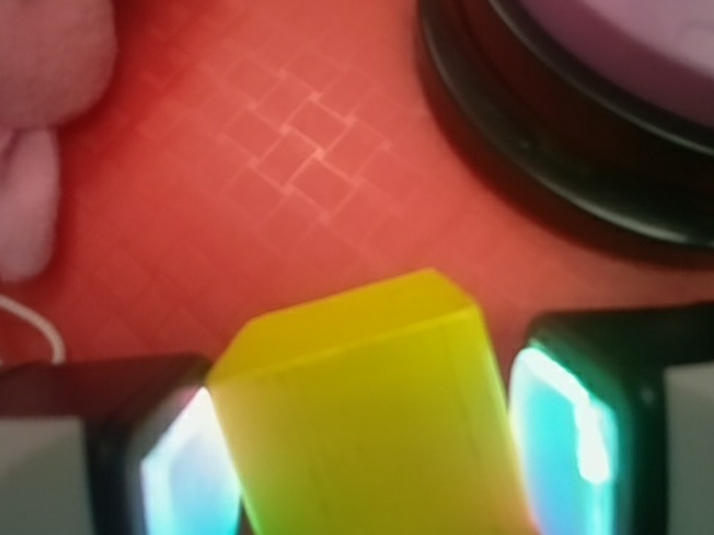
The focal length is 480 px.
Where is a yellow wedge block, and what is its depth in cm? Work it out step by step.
Position in the image: (366, 433)
Endpoints: (240, 478), (504, 404)
Size in the image = sqrt((504 - 240)**2 + (478 - 404)**2) = 274 px
Real size ~ 2.7 cm
Depth = focal length * real size / size in the image = 480 * 2.7 / 274 = 4.7 cm
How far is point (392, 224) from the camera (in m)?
0.079
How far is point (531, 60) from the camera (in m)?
0.061
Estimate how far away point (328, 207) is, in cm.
8.0
